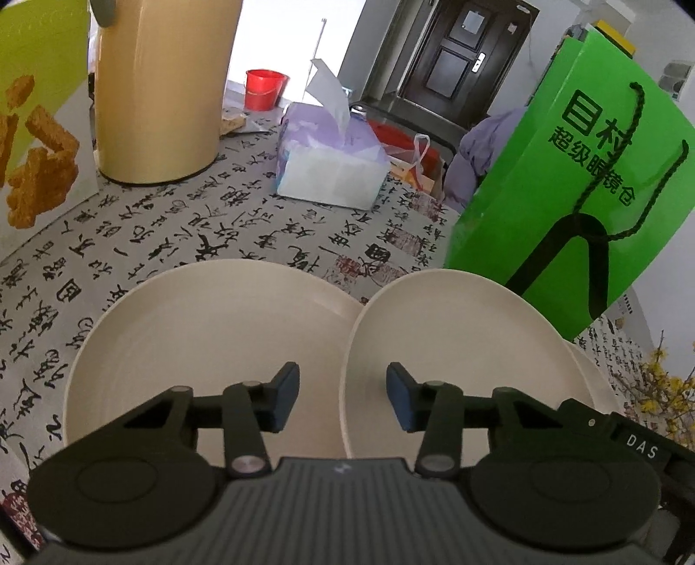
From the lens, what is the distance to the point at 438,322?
0.227m

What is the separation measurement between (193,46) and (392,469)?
1.029 feet

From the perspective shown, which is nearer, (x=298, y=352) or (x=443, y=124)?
(x=298, y=352)

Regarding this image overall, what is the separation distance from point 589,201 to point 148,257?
0.377 metres

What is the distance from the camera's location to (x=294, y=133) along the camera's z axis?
0.961 ft

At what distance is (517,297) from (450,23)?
490.4 cm

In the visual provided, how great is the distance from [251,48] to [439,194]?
247.6 centimetres

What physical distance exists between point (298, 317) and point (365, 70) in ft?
10.649

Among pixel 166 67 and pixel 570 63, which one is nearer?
pixel 570 63

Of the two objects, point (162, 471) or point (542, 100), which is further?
point (542, 100)

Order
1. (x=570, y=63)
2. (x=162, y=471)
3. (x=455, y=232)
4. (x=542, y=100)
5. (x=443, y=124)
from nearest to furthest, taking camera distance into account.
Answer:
(x=162, y=471)
(x=570, y=63)
(x=542, y=100)
(x=455, y=232)
(x=443, y=124)

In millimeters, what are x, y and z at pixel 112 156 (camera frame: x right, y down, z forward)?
(-229, -131, 240)

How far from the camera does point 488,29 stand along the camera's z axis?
119.23 inches

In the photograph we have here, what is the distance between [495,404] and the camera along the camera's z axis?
0.088 metres

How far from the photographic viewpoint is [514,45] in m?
3.015

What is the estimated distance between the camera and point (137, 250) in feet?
0.737

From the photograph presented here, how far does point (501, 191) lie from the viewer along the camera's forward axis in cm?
25.4

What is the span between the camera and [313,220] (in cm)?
31.4

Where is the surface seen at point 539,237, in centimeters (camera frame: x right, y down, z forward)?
(18.3, -4.9, 26.2)

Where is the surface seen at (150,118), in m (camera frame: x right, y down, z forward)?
(-0.175, -0.154, 0.225)

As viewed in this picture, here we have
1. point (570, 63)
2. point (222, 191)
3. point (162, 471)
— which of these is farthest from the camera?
point (222, 191)

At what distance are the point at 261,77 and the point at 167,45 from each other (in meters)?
2.558

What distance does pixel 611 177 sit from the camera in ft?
0.646
